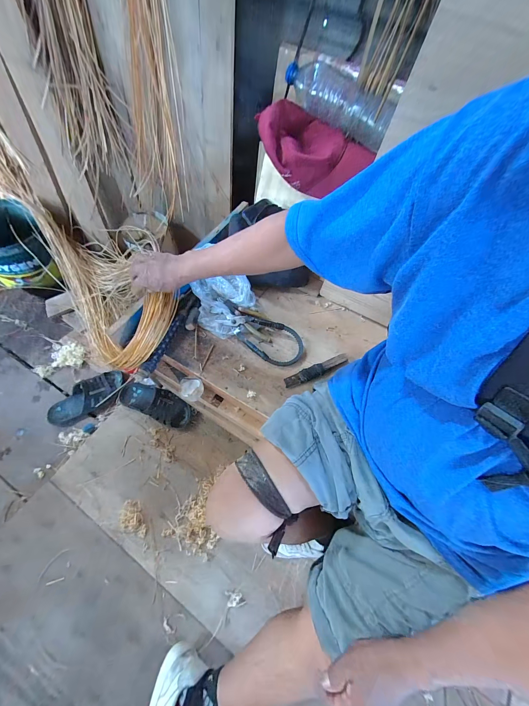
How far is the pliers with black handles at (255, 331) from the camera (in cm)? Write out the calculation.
Edge pixels: (232, 321), (305, 354)
Physical span ≈ 19.4 cm
Apparent span = √((305 - 232)² + (354 - 321)²) = 80 px
Focal length ≈ 250 px
Distance from the camera = focal length × physical span / apparent span = 250 × 19.4 / 80 = 60.6 cm
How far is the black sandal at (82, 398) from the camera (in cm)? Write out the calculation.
Edge pixels: (47, 415), (126, 382)
Physical span ≈ 28.0 cm
Apparent span = √((126 - 47)² + (415 - 382)²) = 86 px
Distance from the camera = focal length × physical span / apparent span = 250 × 28.0 / 86 = 81.4 cm
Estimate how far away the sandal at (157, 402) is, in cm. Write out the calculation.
Edge pixels: (124, 387), (193, 421)
Physical span ≈ 24.6 cm
Apparent span = √((193 - 124)² + (421 - 387)²) = 77 px
Distance from the camera = focal length × physical span / apparent span = 250 × 24.6 / 77 = 79.9 cm
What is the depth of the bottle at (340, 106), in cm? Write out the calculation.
Edge pixels: (287, 67), (388, 128)
Physical span ≈ 25.4 cm
Apparent span = √((388 - 287)² + (128 - 67)²) = 118 px
Distance from the camera = focal length × physical span / apparent span = 250 × 25.4 / 118 = 53.8 cm
